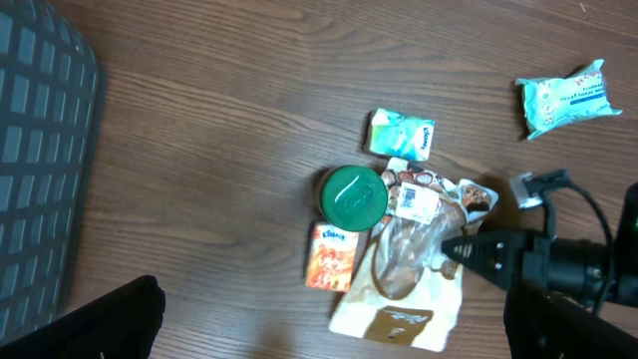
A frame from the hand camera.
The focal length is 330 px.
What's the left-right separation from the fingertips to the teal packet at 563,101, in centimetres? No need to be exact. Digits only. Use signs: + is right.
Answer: +30
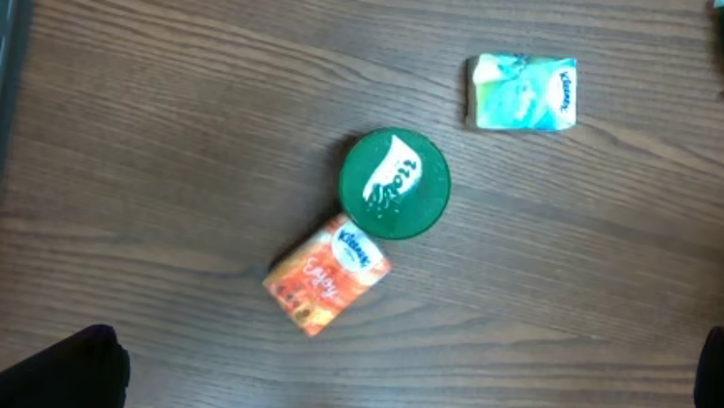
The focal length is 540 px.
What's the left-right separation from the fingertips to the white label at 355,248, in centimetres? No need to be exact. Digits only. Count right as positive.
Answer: -2
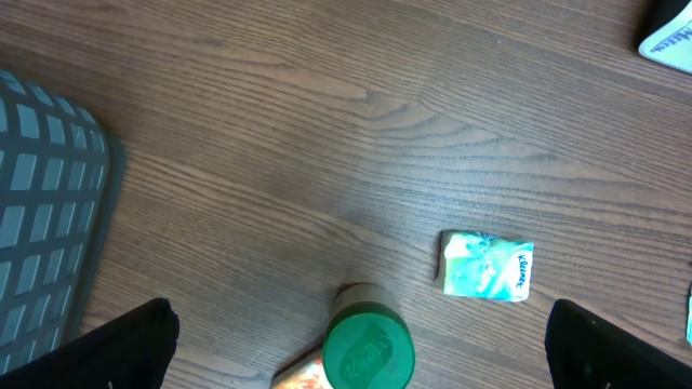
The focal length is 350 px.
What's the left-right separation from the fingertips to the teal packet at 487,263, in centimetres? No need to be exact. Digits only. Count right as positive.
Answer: +12
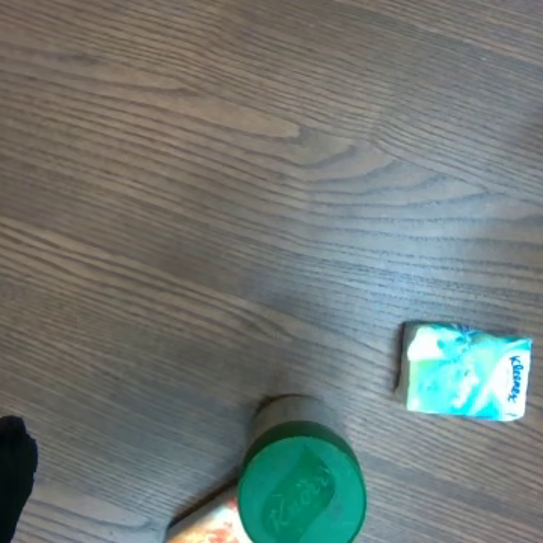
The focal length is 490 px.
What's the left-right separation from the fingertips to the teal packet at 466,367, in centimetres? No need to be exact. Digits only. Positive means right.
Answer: +12
